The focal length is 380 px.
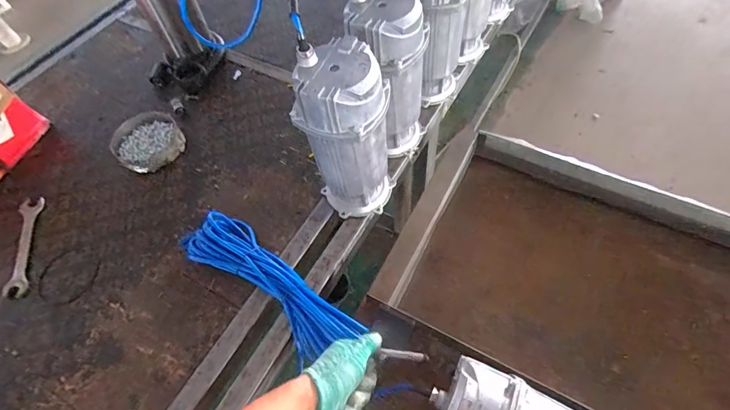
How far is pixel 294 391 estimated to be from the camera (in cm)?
45.0

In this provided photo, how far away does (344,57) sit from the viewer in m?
0.52

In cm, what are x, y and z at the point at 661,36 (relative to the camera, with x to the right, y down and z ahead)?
(162.3, -92.5, 210.2)

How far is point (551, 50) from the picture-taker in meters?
2.05

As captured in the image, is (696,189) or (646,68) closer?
(696,189)

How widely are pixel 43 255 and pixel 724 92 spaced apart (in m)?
2.85

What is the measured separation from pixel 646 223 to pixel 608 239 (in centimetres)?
7.1

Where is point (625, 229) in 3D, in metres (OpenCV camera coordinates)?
(0.516, 0.049, 0.760)

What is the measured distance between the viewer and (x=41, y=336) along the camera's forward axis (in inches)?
26.26

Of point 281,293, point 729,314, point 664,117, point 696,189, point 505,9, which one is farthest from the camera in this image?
point 664,117

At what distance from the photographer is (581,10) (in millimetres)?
2203

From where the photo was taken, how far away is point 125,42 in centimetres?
103.4

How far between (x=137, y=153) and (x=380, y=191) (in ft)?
1.76

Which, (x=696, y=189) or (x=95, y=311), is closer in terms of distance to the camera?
(x=95, y=311)

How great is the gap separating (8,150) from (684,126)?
2.54 metres

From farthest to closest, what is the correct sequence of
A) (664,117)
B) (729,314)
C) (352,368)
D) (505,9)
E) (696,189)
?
1. (664,117)
2. (696,189)
3. (505,9)
4. (729,314)
5. (352,368)

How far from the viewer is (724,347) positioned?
69.1cm

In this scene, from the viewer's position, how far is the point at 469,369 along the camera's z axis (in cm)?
49.1

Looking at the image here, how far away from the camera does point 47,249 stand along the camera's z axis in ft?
2.45

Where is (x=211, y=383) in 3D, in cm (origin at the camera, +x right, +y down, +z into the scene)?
(-24.3, 28.3, 60.8)

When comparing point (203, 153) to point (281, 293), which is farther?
point (203, 153)

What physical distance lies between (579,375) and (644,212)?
340 millimetres

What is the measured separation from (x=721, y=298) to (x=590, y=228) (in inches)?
9.67
